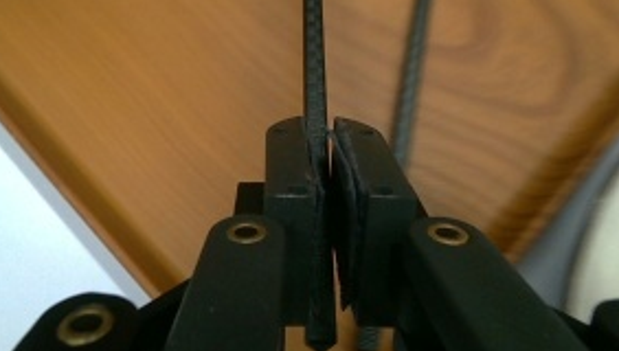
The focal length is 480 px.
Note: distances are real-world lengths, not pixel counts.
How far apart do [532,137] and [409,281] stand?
0.093 meters

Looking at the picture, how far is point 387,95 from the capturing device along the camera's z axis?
5.92 inches

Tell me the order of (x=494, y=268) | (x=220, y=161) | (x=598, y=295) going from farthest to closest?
(x=220, y=161) > (x=598, y=295) > (x=494, y=268)

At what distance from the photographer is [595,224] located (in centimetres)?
11.6

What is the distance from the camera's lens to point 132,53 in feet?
0.498

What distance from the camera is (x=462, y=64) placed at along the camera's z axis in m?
0.154

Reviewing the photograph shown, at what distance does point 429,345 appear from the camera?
0.236 ft

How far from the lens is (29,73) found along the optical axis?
0.489 feet

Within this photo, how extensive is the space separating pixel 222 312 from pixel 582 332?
0.046 m

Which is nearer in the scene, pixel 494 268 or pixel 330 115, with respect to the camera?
pixel 494 268

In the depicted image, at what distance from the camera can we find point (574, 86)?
15.3 cm

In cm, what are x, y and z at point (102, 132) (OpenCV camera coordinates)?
(-6.5, -1.3, 14.5)

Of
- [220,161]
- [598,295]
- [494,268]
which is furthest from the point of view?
[220,161]

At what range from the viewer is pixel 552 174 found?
145 mm

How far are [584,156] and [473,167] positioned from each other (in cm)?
3.2

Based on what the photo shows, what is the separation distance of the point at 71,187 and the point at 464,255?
113mm

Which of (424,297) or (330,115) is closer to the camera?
(424,297)

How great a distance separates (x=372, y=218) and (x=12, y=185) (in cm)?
12.2

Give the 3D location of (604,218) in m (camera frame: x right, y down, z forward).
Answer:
(0.069, 0.010, 0.118)

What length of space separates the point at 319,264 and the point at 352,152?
22 mm

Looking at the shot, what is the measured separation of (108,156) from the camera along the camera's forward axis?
14.4cm

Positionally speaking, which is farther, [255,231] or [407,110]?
[407,110]

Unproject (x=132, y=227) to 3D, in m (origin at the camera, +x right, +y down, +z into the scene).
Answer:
(-0.052, 0.015, 0.139)
